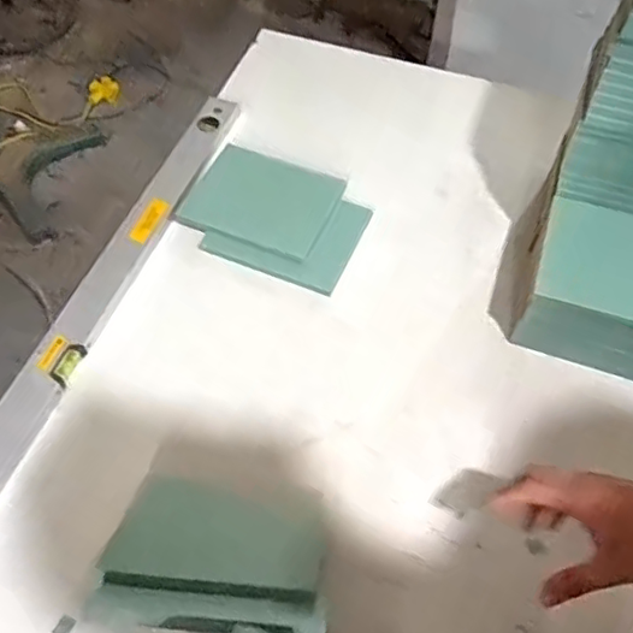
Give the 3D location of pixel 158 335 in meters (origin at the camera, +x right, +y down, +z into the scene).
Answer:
(-0.199, 0.023, 0.853)

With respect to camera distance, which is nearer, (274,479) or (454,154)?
(274,479)

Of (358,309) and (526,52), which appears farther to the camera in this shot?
(526,52)

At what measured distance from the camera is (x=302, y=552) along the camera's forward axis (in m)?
0.679

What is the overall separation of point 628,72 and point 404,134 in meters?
0.390

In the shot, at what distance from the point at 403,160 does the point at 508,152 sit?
0.162 meters

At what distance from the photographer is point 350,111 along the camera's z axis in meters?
1.056

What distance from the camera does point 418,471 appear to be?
0.756 metres

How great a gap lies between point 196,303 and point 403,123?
435 mm

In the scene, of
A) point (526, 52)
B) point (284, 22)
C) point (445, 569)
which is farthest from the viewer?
point (284, 22)

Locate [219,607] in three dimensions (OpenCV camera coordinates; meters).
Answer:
(-0.078, 0.234, 0.547)

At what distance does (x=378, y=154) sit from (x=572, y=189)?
0.296 m

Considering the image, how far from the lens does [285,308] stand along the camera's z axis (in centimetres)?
87.8

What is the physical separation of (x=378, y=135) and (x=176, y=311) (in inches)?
16.25

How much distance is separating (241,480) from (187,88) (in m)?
2.127

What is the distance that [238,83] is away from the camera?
1.063m

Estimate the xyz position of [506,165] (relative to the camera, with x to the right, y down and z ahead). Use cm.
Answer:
(28.3, -22.6, 102.1)

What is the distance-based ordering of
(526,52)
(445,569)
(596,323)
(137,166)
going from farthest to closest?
(137,166), (526,52), (596,323), (445,569)

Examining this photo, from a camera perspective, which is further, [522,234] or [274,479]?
[522,234]

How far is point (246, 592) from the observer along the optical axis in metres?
0.569

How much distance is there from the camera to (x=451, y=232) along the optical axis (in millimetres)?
939

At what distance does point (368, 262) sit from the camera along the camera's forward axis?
0.913 m

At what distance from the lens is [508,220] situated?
0.946 meters
